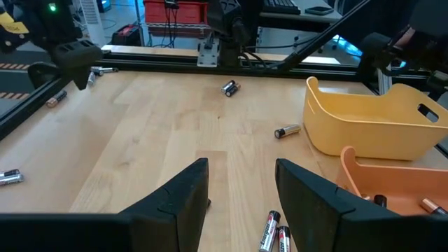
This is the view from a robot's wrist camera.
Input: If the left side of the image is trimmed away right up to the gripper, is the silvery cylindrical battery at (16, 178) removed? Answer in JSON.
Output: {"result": "yes"}
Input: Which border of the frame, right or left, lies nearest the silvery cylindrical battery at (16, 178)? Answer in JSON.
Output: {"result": "left"}
